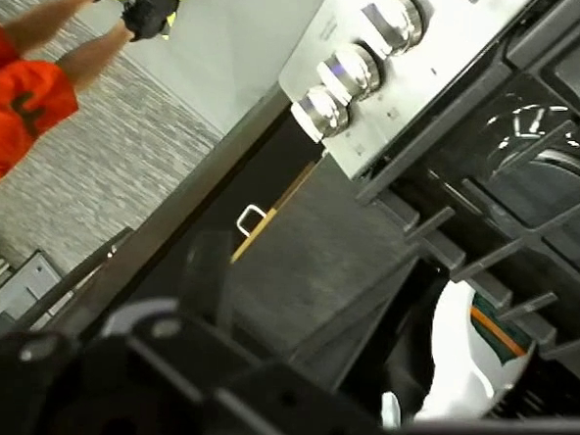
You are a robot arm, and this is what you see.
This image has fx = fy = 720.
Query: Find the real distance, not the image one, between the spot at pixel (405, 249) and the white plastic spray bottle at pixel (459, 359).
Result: 0.215 m.
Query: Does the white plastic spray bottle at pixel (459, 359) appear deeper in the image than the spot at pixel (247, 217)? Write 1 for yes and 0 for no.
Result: 0
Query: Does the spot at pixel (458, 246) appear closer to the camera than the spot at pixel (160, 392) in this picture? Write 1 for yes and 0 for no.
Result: 0
